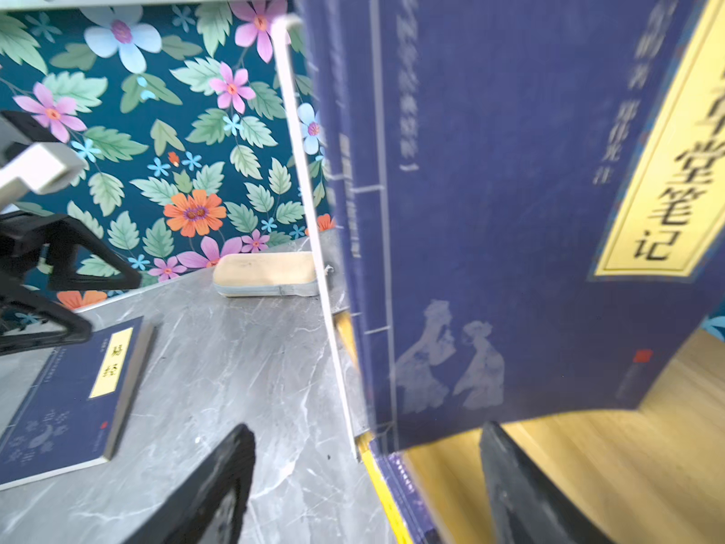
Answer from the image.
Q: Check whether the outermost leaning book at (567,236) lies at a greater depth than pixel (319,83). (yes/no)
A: Yes
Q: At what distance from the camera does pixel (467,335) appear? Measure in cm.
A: ~12.0 centimeters
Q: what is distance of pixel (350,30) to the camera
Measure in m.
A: ~0.070 meters
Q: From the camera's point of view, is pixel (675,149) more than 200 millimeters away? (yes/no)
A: No
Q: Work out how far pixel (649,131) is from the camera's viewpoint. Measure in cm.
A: ~8.3 centimeters
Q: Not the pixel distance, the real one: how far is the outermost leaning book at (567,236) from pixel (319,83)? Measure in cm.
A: ~8.9 centimeters
